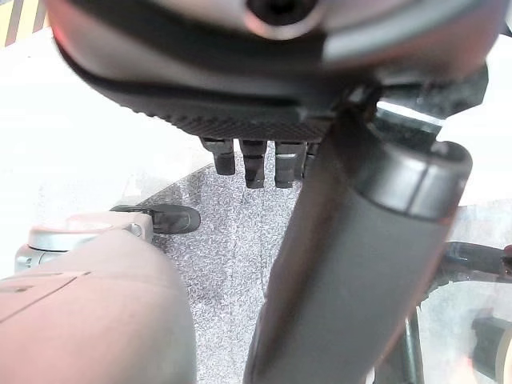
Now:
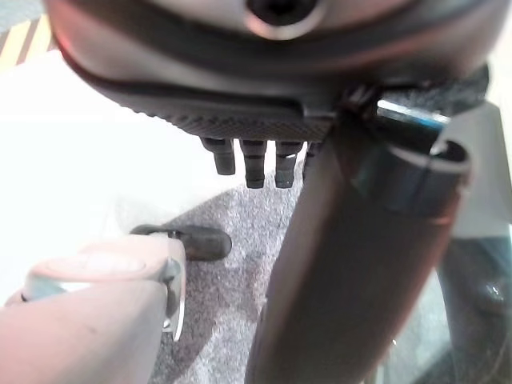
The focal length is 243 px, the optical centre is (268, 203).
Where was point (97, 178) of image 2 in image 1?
[71, 165]
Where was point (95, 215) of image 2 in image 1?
[73, 198]
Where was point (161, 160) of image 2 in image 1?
[130, 146]
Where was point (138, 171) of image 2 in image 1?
[110, 157]
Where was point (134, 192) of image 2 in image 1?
[107, 176]
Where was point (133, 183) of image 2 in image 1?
[105, 168]
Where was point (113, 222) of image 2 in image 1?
[90, 204]
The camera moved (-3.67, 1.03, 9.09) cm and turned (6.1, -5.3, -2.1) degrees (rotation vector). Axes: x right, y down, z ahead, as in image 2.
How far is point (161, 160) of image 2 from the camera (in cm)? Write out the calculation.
Match in image 1: (130, 146)
Lens distortion: small
With the camera's turn undone = (130, 146) rotated by (-6.1, 5.3, 2.1) degrees = (162, 170)
Shift in y = 170 − 160 = 10 px
Pixels from centre = 170 − 203 = -33 px
Depth = (focal length × move down − pixels from centre × move ahead) ÷ shift = (243 × 1.03 − (-33) × 9.09) ÷ 10 = (250.29 − (-299.97)) ÷ 10 = 550.26 ÷ 10 = 55.0 cm
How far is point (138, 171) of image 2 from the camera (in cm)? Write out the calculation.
Match in image 1: (110, 157)
Lens distortion: small
With the camera's turn undone = (110, 157) rotated by (-6.1, 5.3, 2.1) degrees = (143, 180)
Shift in y = 180 − 171 = 9 px, too small to triangulate
Depth by eye ≈ 52.8 cm
